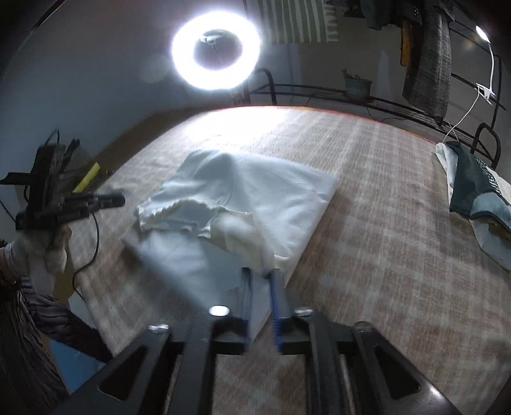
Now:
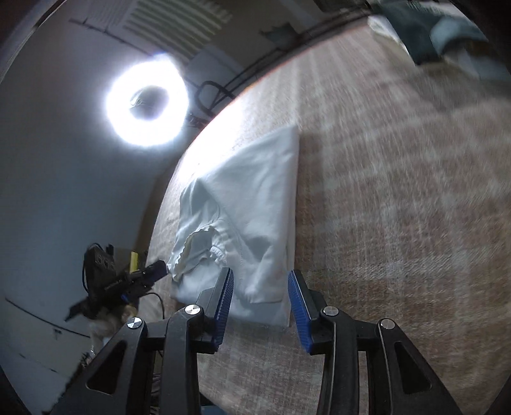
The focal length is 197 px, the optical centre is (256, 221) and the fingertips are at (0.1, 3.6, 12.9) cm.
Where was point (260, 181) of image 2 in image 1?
[292, 202]
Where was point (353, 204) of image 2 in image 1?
[351, 274]
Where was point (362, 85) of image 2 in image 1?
[402, 190]
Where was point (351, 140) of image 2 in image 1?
[373, 227]
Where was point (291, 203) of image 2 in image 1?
[308, 239]
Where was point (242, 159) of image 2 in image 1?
[282, 171]
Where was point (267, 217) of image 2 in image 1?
[288, 233]
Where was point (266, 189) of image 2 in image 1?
[296, 212]
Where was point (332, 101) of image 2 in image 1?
[374, 184]
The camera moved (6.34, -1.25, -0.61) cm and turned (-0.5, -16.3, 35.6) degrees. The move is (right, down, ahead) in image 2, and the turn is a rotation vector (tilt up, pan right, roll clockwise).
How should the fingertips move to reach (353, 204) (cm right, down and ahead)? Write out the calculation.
Same point in image 1: (351, 274)
Lens distortion: too large to triangulate
Estimated depth: about 13.1 cm
Right of the camera: about 7.1 cm
Down from the camera: about -1.3 cm
Offset = (right, down, depth) - fingertips = (7.1, -1.3, 13.1) - (0.1, 3.6, 12.9) = (7.0, -4.9, 0.2) cm
Between the fingers? no
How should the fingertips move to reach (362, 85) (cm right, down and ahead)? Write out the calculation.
Same point in image 1: (402, 190)
Lens distortion: noticeable, but triangulation still works here
With the camera's turn undone = (402, 190) rotated by (0.5, 16.3, -35.6) degrees = (445, 57)
Shift in x = 445 - 362 = 83 px
Pixels from centre = 445 - 256 = 189 px
Depth = (focal length * move right - pixels from centre * move ahead) / shift = (197 * 6.34 - 189 * (-0.61)) / 83 = (1248.98 - (-115.29)) / 83 = 1364.27 / 83 = 16.4 cm
Right of the camera: about 12.3 cm
Down from the camera: about -16.0 cm
Offset = (right, down, depth) - fingertips = (12.3, -16.0, 16.4) - (0.1, 3.6, 12.9) = (12.2, -19.6, 3.5) cm
Between the fingers? no
